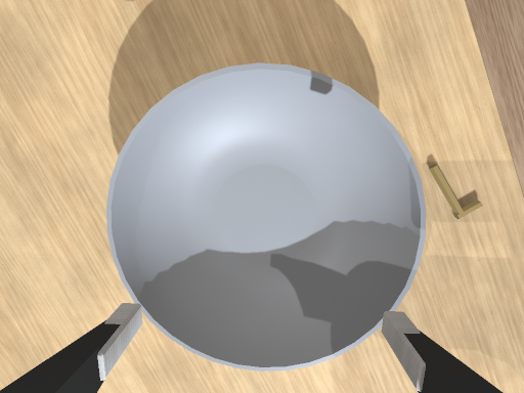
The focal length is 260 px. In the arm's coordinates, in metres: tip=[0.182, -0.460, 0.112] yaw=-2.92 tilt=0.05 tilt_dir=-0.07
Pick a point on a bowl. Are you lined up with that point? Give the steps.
Bowl: at (266, 217)
Spot straight below the gripper: (269, 234)
Gap right in the picture ≈ -0.003 m
Gap up in the picture ≈ 0.014 m
Picture right, in the arm's axes = (cos(yaw), sin(yaw)) = (cos(-2.92), sin(-2.92)) = (-0.976, -0.220)
Picture up, in the arm's axes = (-sin(yaw), cos(yaw)) = (0.220, -0.976)
Move = gap right × picture right + gap up × picture up = -0.003 × (-0.976, -0.220) + 0.014 × (0.220, -0.976) = (0.006, -0.013) m
Target = tip + move = (0.182, -0.460) + (0.006, -0.013) = (0.188, -0.473) m
Distance to move = √(0.006² + (-0.013)²) = 0.014 m
Lined up (within 0.02 m)? 0.014 < 0.02, so yes
